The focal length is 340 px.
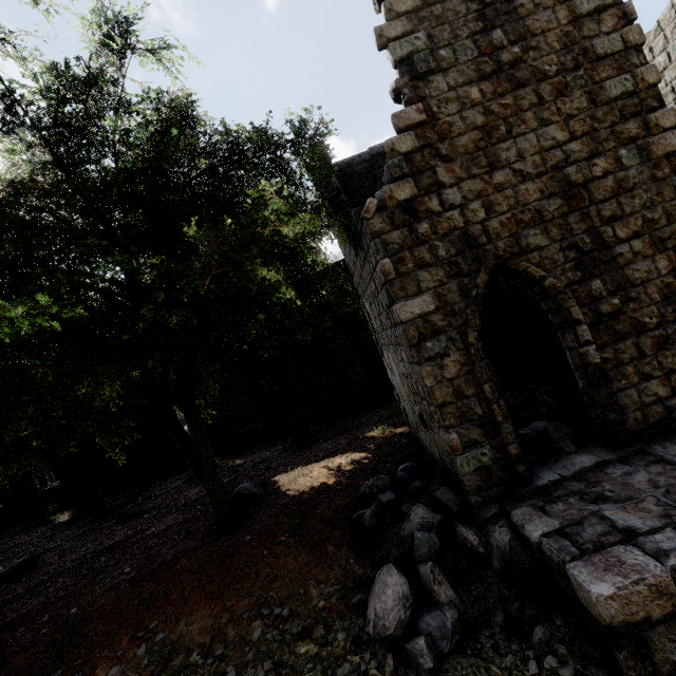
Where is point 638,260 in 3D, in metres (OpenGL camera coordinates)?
(5.47, 1.41, -6.15)

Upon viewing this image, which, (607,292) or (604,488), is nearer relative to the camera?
(604,488)

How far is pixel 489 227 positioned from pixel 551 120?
2311 mm

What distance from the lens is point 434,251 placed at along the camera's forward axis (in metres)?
6.20

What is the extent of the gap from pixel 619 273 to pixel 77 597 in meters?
13.3

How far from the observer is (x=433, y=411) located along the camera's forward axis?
21.5 feet

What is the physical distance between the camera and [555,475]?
6004 millimetres

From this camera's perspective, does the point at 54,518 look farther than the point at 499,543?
Yes

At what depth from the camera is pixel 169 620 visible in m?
6.29

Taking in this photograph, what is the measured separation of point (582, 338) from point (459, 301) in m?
2.29

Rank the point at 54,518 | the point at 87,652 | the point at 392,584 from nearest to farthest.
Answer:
the point at 392,584 < the point at 87,652 < the point at 54,518

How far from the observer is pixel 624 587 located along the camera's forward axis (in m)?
3.71

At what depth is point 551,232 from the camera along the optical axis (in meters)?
6.18

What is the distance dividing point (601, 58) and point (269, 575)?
11.6 meters

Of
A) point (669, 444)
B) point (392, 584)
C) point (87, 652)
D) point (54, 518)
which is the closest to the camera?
point (392, 584)

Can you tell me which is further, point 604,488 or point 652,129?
point 652,129

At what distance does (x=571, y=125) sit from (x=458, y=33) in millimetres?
2715

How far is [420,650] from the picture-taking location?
15.0ft

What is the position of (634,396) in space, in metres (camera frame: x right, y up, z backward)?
(5.32, -1.05, -6.07)

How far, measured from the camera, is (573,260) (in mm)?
6164

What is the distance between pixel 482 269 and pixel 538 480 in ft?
12.8

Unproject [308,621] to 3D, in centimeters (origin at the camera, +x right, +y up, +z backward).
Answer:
(-48, -469, -559)

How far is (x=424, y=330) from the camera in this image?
616 cm
